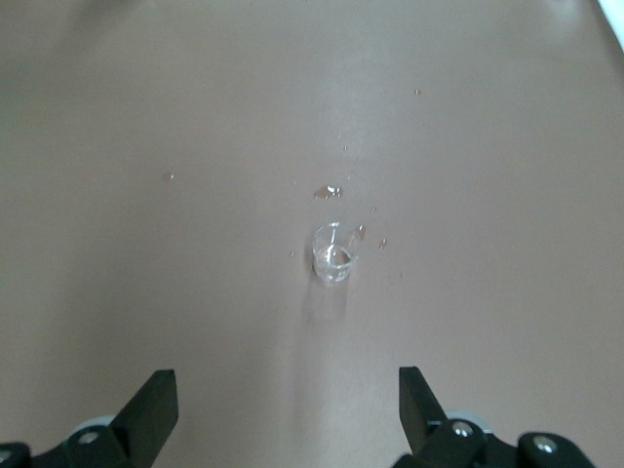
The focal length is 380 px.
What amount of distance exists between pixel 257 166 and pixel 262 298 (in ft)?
0.589

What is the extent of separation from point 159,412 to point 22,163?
512 mm

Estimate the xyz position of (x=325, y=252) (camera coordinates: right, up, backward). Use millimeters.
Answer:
(13, -20, -452)

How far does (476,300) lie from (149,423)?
39.1 centimetres

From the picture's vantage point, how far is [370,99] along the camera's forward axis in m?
0.554

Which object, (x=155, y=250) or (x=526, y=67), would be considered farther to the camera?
(x=526, y=67)

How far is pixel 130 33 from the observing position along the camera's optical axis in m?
0.597

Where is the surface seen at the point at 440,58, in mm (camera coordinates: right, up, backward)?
(200, 282, -595)

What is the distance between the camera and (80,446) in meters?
0.099

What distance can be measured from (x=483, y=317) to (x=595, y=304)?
0.136 m

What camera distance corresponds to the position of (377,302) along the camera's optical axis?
428 millimetres

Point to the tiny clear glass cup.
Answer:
[331, 253]

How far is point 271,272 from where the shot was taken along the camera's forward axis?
440mm

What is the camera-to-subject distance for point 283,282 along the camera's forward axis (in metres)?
0.435

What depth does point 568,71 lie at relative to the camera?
1.937 ft

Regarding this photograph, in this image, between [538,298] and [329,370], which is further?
[538,298]

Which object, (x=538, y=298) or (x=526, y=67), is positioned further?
(x=526, y=67)

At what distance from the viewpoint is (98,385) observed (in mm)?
384
